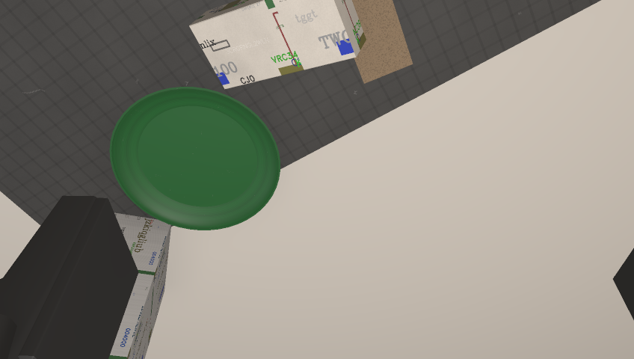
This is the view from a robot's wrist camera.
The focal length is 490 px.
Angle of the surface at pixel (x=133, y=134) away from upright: 72 degrees
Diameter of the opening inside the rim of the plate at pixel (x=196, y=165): 13.6 cm
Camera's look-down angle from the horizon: 57 degrees
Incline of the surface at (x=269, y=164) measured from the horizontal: 23 degrees
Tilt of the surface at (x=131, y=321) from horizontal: 90 degrees
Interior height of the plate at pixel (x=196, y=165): 0.9 cm
